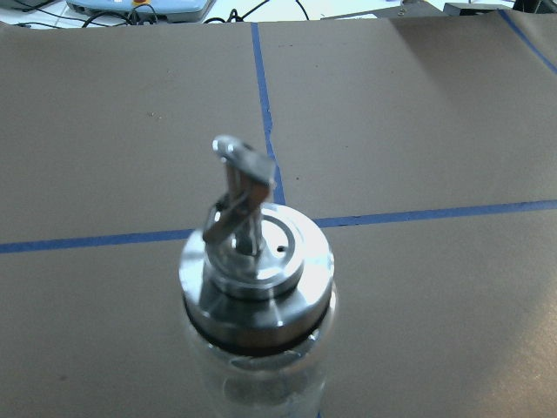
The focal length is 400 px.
The depth of the surface at (311, 173) is 39.9 centimetres.
In camera coordinates, the surface at (298, 85) has a depth of 50.4 centimetres.
The distance between the camera and the surface at (135, 198) comes out to 37.1 centimetres.
The distance between the lens and the surface at (433, 349) is 28.4 centimetres.
From the viewpoint of this photo, the surface at (249, 84) is 50.2 centimetres away.
From the lens, the surface at (124, 231) is about 34.6 centimetres away.
The distance between the lens and the surface at (206, 69) is 52.5 centimetres.
